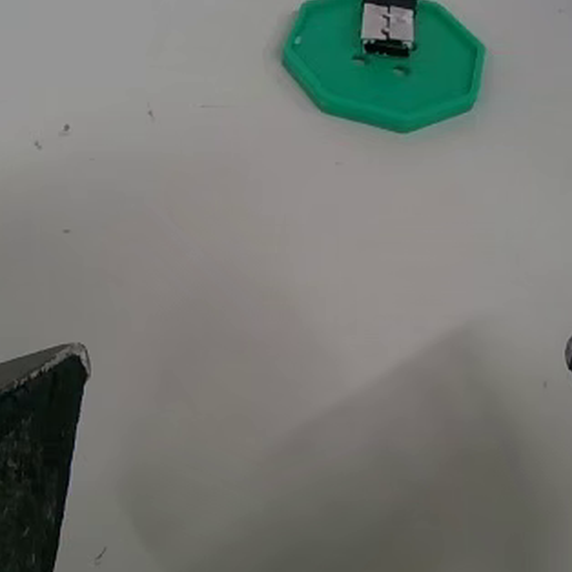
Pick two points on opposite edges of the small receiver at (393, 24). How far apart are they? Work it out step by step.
Actual size: about 1.3 cm
Edges: (363, 22), (414, 26)
Size in pixels = sqrt((414 - 363)^2 + (26 - 22)^2) = 51 px
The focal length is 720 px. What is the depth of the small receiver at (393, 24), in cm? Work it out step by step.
Depth = focal length * actual size / size in pixels = 720 * 1.3 / 51 = 18.4 cm
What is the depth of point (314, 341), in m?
0.138
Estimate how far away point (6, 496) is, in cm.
7.1
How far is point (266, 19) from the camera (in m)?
0.197
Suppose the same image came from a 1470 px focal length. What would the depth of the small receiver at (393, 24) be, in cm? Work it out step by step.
Depth = focal length * actual size / size in pixels = 1470 * 1.3 / 51 = 37.5 cm
